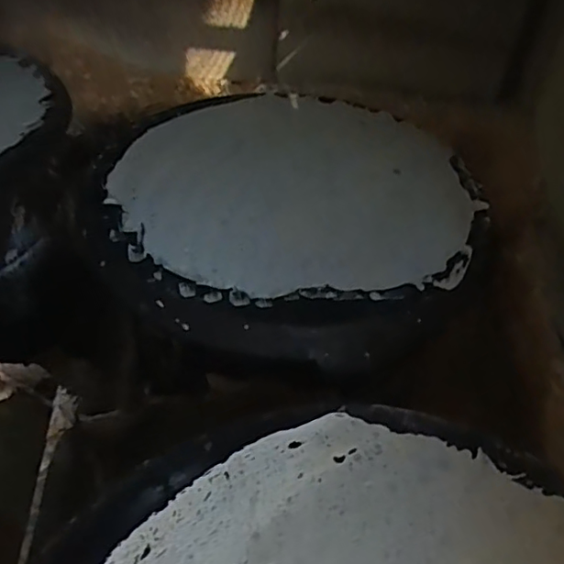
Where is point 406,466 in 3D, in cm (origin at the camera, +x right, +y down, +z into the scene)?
(12.1, 17.9, 53.7)

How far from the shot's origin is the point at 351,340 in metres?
0.662

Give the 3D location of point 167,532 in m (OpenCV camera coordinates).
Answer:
(-0.094, 0.205, 0.460)

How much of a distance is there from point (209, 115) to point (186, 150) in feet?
0.296

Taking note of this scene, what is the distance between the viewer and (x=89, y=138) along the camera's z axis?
1.048 meters

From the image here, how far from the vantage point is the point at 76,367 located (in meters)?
1.066

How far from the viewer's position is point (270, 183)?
0.805m

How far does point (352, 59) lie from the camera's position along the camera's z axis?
3.620 ft

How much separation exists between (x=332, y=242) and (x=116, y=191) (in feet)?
0.942

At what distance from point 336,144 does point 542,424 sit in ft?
1.808

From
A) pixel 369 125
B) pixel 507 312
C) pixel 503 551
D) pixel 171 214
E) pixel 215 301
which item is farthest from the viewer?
pixel 507 312

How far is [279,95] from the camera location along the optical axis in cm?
93.5

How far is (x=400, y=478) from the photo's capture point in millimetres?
527

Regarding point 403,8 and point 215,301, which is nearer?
point 215,301

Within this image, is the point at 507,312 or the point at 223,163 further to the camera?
the point at 507,312

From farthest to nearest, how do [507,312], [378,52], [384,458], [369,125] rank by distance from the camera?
[378,52], [507,312], [369,125], [384,458]

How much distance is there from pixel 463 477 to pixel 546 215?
583 millimetres

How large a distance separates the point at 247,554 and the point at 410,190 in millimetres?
545

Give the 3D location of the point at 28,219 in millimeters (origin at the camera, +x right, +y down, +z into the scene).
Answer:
(-385, -95, 878)

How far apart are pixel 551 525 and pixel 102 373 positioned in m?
0.830

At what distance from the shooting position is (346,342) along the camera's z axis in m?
0.662

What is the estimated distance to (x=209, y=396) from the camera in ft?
2.545

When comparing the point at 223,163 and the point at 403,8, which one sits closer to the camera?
the point at 223,163
